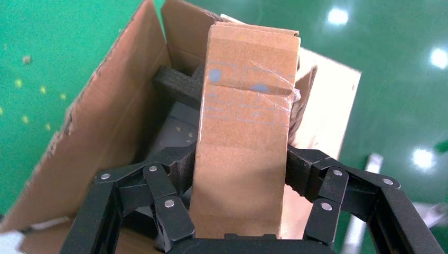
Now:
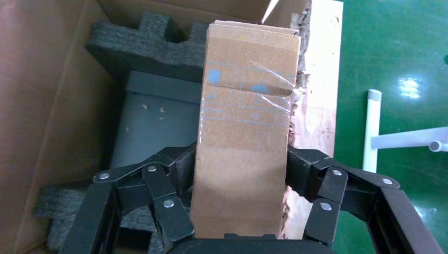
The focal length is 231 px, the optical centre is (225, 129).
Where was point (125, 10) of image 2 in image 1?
[185, 60]
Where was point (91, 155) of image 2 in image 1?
[129, 156]
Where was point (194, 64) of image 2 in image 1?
hidden
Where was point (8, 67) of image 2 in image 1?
[112, 94]
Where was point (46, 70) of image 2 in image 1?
[127, 95]
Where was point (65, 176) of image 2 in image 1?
[111, 167]
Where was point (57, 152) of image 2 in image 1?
[113, 149]
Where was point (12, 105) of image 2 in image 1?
[105, 116]
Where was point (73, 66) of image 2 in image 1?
[141, 93]
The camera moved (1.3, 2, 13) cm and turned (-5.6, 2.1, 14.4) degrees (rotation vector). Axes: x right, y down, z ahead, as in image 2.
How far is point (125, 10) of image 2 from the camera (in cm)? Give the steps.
Match in image 1: (185, 60)
Lens distortion: small
Corrected for the turn = (185, 60) rotated by (5.6, -2.1, -14.4) degrees = (155, 48)
Shift in y = 48 - 10 = 38 px
Pixels from centre = 48 - 129 = -81 px
Depth = (focal length * move down - pixels from centre * move ahead) / shift = (231 * 2 - (-81) * 13) / 38 = (462 - (-1053)) / 38 = 1515 / 38 = 39.9 cm
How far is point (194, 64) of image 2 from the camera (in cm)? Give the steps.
Match in image 1: hidden, so can't triangulate
Estimated depth: about 38.1 cm
